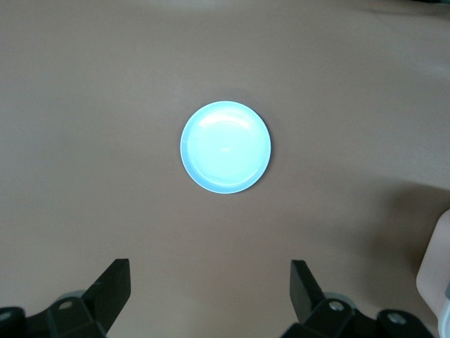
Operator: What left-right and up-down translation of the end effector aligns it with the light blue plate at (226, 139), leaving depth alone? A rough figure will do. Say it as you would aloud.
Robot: right: seven millimetres, then up: ninety-four millimetres
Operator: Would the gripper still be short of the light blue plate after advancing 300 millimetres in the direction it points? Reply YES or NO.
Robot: YES
